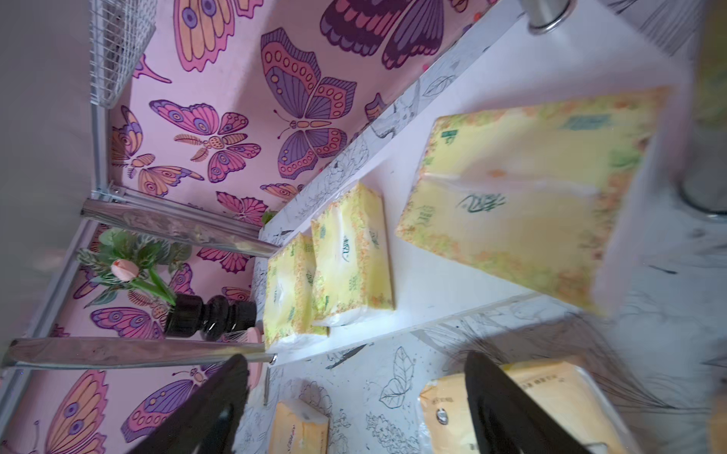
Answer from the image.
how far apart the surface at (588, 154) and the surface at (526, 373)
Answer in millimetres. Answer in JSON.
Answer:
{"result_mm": 135}
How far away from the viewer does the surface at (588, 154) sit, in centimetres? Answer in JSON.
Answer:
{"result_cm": 12.2}
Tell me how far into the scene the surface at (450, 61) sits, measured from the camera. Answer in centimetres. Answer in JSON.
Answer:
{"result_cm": 36.2}
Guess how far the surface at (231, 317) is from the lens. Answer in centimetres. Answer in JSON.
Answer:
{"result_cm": 63.8}
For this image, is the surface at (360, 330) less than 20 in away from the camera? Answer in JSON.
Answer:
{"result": true}
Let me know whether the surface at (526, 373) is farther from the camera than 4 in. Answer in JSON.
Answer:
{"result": true}
